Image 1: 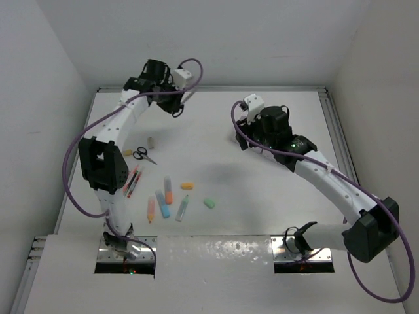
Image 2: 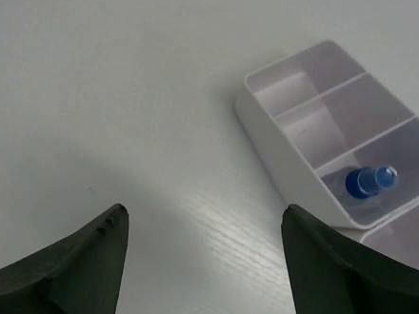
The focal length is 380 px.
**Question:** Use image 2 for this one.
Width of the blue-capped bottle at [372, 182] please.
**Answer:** 2.1 cm

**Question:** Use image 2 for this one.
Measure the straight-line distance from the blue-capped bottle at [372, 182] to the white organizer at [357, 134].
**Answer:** 11.3 cm

